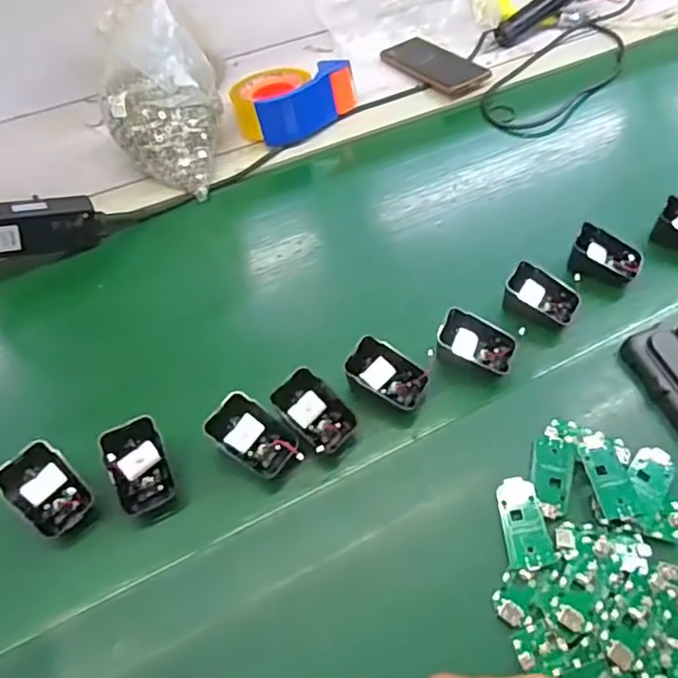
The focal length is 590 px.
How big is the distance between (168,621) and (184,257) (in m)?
0.40

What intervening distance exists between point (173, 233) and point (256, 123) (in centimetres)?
17.1

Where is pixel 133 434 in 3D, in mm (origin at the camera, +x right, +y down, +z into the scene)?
(-160, 73, 482)

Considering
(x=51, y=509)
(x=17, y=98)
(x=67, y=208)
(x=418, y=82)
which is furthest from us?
(x=418, y=82)

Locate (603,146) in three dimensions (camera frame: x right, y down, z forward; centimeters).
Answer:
(33.7, -24.5, 71.1)

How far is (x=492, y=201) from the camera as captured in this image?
0.66m

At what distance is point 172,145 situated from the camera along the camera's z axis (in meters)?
0.67

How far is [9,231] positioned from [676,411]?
2.113ft

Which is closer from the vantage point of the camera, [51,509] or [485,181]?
[51,509]

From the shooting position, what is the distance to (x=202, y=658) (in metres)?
0.41

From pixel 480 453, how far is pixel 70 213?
0.48 m

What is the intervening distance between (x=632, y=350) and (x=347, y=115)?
0.47 metres

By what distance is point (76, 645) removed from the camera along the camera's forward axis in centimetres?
41.9

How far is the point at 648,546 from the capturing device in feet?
1.38

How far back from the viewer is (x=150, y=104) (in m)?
0.66

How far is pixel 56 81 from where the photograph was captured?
0.77 meters

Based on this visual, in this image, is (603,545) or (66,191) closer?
(603,545)

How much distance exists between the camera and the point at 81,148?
2.815 ft

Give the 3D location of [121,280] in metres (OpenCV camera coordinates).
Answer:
(-0.239, -0.067, 0.668)

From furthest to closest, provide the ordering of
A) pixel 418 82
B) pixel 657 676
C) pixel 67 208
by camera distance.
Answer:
1. pixel 418 82
2. pixel 67 208
3. pixel 657 676

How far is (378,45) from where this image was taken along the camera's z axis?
33.94 inches

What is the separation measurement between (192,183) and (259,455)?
360 millimetres

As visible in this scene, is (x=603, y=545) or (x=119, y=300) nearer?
(x=603, y=545)
